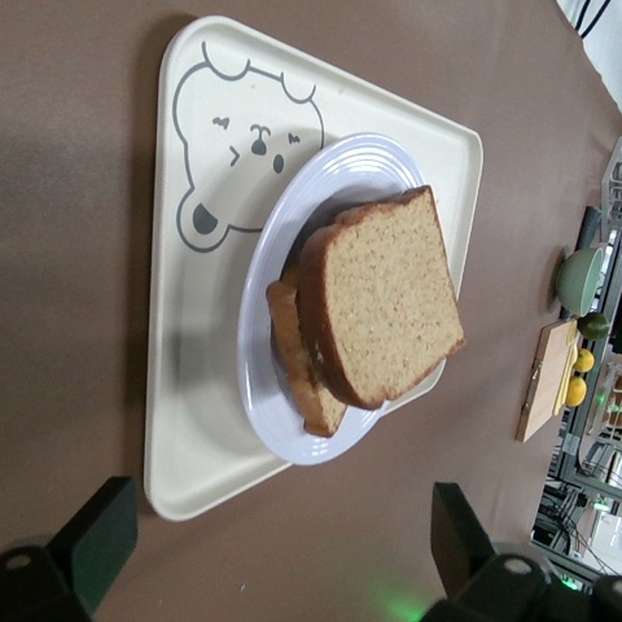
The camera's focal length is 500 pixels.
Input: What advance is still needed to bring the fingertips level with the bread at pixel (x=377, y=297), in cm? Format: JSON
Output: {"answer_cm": 12.7}
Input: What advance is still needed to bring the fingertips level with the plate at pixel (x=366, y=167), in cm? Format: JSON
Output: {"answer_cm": 16.5}
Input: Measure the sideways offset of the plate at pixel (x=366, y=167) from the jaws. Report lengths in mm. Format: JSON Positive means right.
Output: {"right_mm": 41}
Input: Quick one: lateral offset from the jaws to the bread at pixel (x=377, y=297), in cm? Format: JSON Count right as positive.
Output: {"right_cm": 4.5}
